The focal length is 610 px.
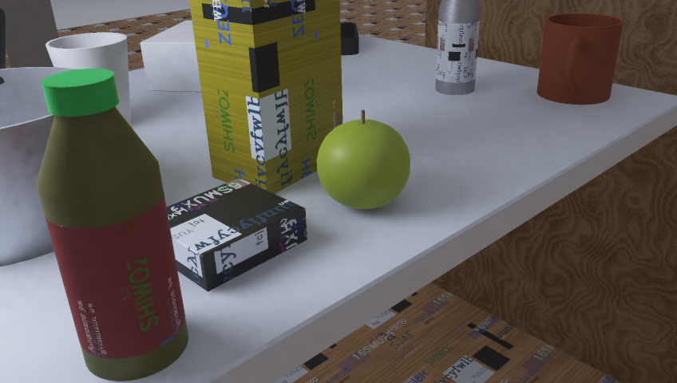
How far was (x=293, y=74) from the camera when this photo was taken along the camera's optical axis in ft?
1.57

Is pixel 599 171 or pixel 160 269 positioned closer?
pixel 160 269

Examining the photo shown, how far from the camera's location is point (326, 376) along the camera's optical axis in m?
1.26

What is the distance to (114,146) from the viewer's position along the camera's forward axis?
0.885ft

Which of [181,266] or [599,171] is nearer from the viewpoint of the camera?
[181,266]

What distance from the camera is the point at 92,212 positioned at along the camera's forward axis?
26.7cm

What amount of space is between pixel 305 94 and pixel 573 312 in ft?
3.17

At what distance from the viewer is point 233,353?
0.33m

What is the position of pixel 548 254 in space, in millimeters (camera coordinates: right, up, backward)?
(432, -130, -1247)

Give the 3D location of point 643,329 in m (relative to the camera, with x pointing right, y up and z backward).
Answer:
(0.574, -0.261, -1.143)

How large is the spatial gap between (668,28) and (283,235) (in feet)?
2.68

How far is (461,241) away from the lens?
1.444ft

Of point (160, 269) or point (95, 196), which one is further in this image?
point (160, 269)

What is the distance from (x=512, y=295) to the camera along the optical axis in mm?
1354

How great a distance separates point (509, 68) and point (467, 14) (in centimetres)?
16.9

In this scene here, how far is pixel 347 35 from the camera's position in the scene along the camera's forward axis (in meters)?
1.02

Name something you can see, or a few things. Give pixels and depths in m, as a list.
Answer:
- box [232, 231]: 0.391 m
- bottle [109, 230]: 0.273 m
- mug [587, 54]: 0.654 m

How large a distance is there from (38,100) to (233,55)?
0.19m
